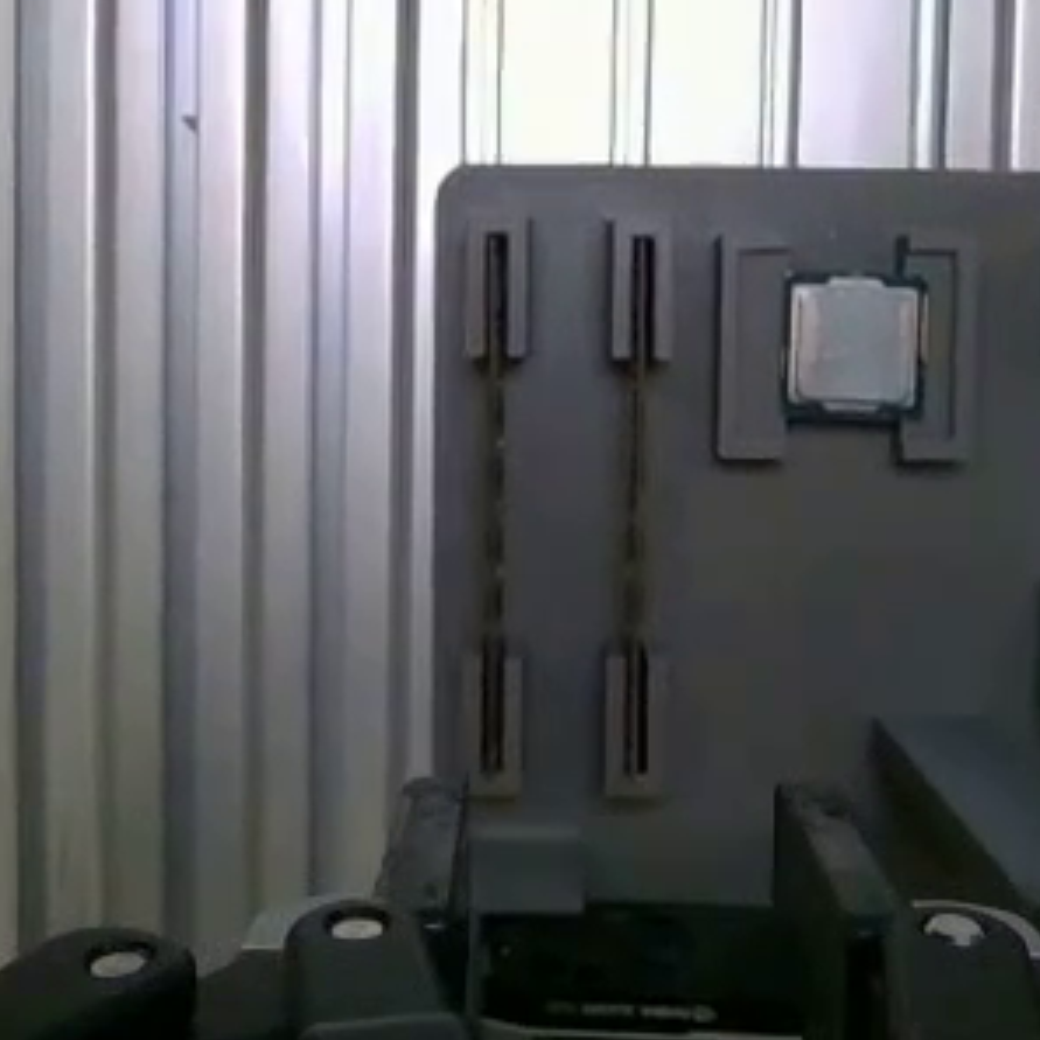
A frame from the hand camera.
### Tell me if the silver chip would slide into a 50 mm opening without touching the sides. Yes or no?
yes

